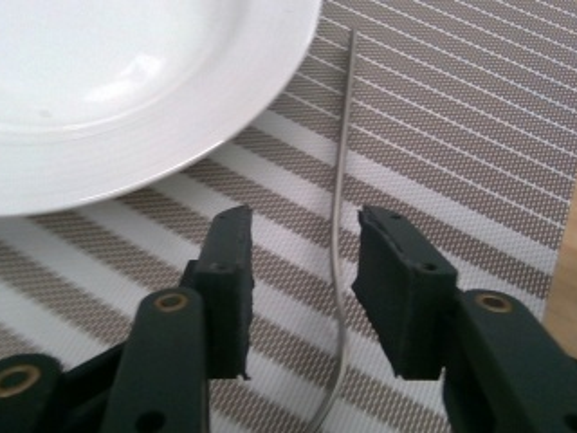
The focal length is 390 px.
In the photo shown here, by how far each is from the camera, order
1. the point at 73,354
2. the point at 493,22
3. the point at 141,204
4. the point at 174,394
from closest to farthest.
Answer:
the point at 174,394
the point at 73,354
the point at 141,204
the point at 493,22

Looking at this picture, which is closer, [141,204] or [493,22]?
[141,204]

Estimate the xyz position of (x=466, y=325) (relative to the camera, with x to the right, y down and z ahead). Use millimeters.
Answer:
(30, 18, 67)

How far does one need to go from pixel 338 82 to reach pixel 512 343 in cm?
14.6

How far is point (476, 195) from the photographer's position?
0.17 m

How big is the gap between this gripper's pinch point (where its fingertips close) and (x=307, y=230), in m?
0.04

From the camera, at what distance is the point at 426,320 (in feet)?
0.25

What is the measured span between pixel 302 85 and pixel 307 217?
6.4cm

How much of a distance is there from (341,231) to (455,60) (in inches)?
4.31

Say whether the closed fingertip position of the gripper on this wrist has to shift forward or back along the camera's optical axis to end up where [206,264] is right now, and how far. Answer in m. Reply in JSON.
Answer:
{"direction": "back", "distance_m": 0.039}

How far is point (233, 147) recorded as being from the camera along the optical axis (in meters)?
0.16

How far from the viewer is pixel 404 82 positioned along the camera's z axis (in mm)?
186

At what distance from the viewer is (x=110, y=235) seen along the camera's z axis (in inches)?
5.66

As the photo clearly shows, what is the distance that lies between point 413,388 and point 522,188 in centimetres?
9.8

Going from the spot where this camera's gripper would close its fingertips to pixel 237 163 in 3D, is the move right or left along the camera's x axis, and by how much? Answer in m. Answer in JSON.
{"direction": "left", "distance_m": 0.025}

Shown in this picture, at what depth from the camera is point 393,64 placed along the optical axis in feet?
0.62

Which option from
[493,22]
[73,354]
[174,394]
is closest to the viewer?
[174,394]

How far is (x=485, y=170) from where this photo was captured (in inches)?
6.80

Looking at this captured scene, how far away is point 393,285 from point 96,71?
15.0cm

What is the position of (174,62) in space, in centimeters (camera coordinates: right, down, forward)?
(-4.9, -6.6, 16.5)

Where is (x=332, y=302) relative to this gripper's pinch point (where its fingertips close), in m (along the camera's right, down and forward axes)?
(0.012, 0.025, 0.032)

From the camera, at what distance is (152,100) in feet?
0.50

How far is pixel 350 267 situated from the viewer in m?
0.15

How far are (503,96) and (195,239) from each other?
15.8 cm

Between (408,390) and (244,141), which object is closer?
(408,390)

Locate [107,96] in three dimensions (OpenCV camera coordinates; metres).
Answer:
(-0.074, -0.049, 0.157)
